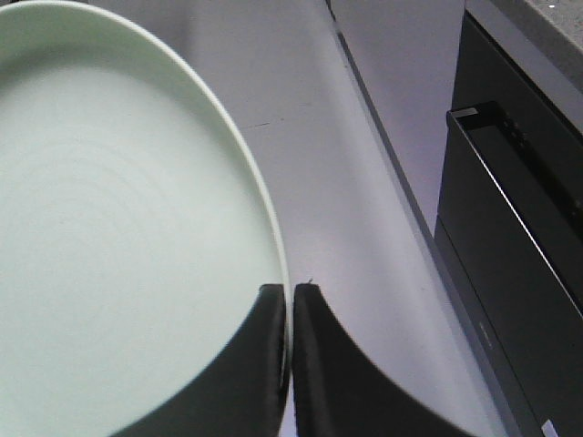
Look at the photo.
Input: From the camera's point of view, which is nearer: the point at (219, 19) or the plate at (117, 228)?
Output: The plate at (117, 228).
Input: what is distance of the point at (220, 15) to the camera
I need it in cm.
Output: 243.1 cm.
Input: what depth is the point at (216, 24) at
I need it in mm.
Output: 2237 mm.
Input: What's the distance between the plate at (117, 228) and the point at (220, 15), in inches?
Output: 98.5 in.
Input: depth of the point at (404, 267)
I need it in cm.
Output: 119.1 cm.
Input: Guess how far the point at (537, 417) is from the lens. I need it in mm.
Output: 737 mm.
